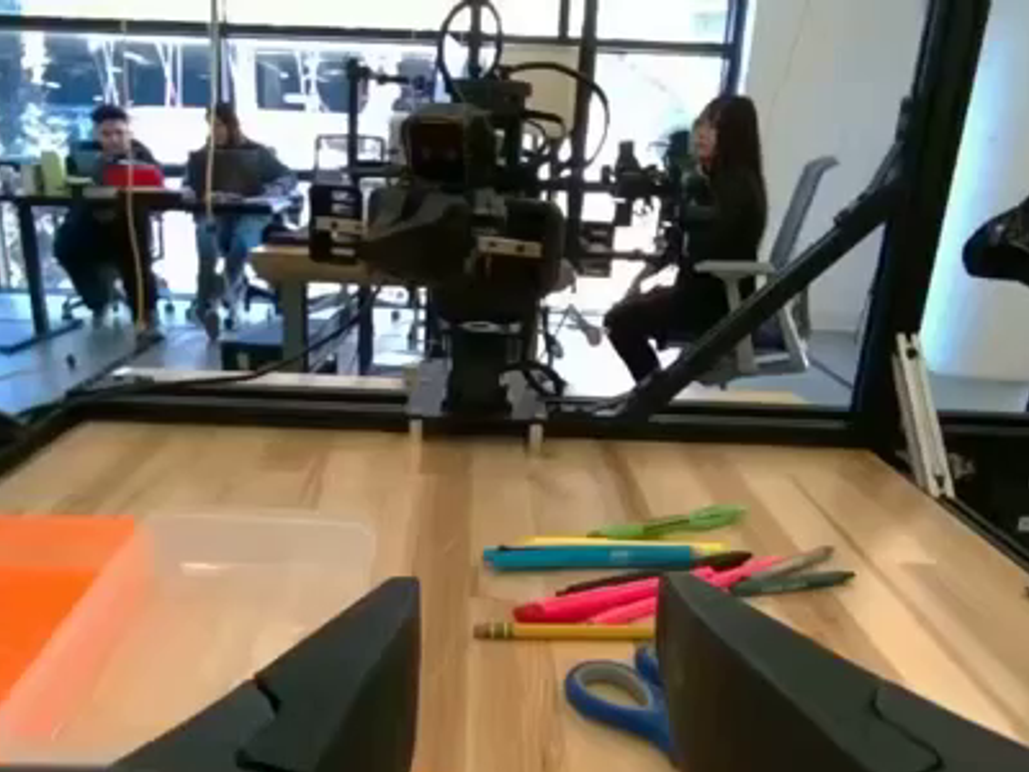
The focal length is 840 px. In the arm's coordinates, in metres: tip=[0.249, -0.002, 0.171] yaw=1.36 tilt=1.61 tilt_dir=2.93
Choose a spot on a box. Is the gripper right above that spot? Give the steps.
Box: pixel (104, 631)
Going straight down, the gripper lands: below the picture
Gap right in the picture ≈ -0.184 m
Gap up in the picture ≈ 0.262 m
Picture right, in the arm's axes = (cos(yaw), sin(yaw)) = (cos(1.36), sin(1.36)) = (0.209, 0.978)
Picture up, in the arm's axes = (-sin(yaw), cos(yaw)) = (-0.978, 0.209)
Move = gap right × picture right + gap up × picture up = -0.184 × (0.209, 0.978) + 0.262 × (-0.978, 0.209) = (-0.295, -0.125) m
Goal = tip + move = (0.249, -0.002) + (-0.295, -0.125) = (-0.046, -0.127) m
Distance to move = √((-0.295)² + (-0.125)²) = 0.320 m
Lined up (within 0.02 m)? 0.320 ≥ 0.02, so no
